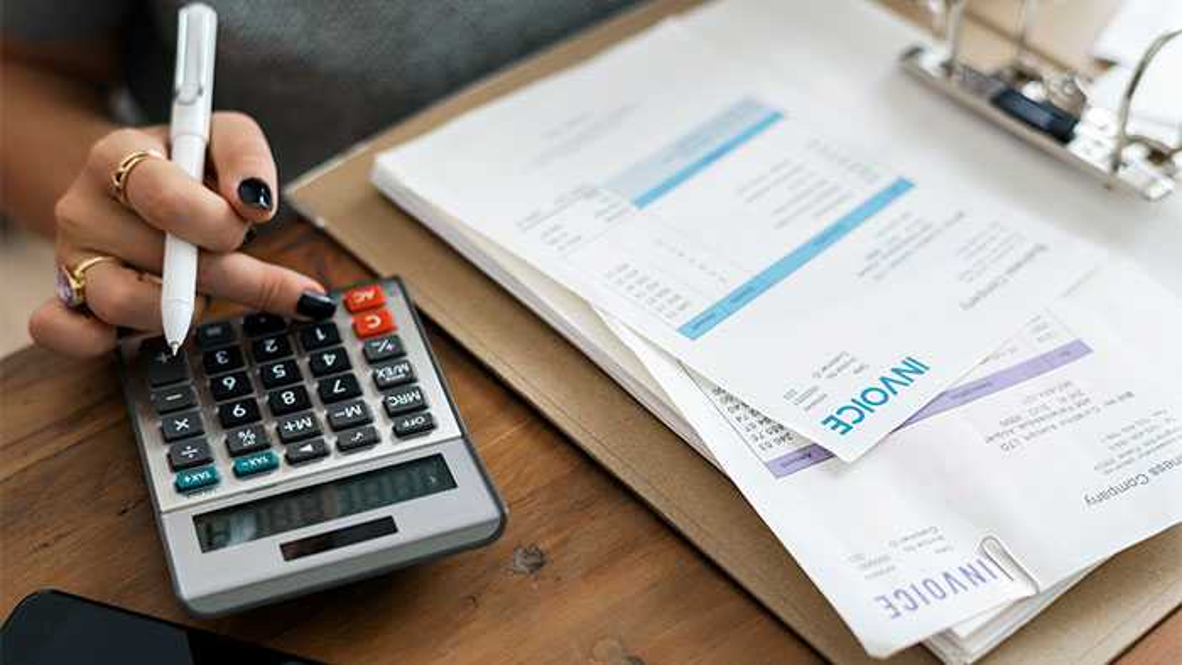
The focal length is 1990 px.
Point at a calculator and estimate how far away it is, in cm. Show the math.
Location: (304, 451)
Opposite edges: (139, 448), (473, 451)
Apparent size = √((473 − 139)² + (451 − 448)²) = 334 px
True size ≈ 10.6 cm
Depth = focal length × true size / apparent size = 1990 × 10.6 / 334 = 63.2 cm
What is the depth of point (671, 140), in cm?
75.2
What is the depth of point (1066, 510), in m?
0.610
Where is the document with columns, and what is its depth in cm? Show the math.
Location: (743, 235)
Opposite edges: (384, 154), (1017, 326)
Apparent size = √((1017 − 384)² + (326 − 154)²) = 656 px
True size ≈ 23.3 cm
Depth = focal length × true size / apparent size = 1990 × 23.3 / 656 = 70.7 cm
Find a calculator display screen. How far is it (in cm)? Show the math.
Location: (325, 502)
Opposite edges: (200, 535), (450, 471)
Apparent size = √((450 − 200)² + (535 − 471)²) = 258 px
True size ≈ 8.0 cm
Depth = focal length × true size / apparent size = 1990 × 8.0 / 258 = 61.7 cm
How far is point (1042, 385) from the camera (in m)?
0.647
